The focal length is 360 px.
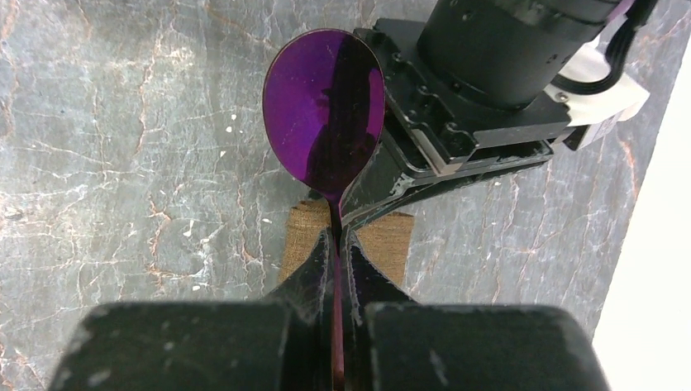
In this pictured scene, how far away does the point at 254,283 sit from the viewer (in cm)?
21.1

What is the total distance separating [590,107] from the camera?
0.173 metres

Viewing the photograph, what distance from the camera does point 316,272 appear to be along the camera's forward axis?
96 millimetres

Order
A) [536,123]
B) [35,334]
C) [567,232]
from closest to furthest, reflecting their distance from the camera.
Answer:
[536,123]
[35,334]
[567,232]

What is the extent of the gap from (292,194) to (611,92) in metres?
0.175

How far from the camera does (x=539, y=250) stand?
1.045 feet

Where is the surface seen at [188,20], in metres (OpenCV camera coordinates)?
(-0.079, -0.089, 0.179)

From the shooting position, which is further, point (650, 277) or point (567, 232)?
point (650, 277)

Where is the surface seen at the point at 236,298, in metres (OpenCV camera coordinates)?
(-0.064, 0.060, 0.208)

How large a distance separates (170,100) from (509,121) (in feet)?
0.523

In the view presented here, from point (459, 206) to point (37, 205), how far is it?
254mm

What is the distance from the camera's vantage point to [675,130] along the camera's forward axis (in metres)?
0.386

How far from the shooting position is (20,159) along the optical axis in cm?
15.8

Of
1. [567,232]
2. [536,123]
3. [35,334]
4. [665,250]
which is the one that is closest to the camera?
[536,123]

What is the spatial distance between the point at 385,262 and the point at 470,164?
0.307 ft

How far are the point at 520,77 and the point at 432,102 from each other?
1.28 inches

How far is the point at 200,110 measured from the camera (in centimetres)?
18.7

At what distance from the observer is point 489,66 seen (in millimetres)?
130

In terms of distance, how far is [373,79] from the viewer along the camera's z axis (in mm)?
105

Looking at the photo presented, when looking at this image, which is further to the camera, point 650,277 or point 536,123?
point 650,277

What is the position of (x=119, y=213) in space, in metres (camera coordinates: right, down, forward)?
(-0.113, 0.009, 0.177)

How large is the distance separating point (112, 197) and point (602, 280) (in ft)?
1.427

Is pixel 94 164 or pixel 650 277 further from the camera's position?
pixel 650 277
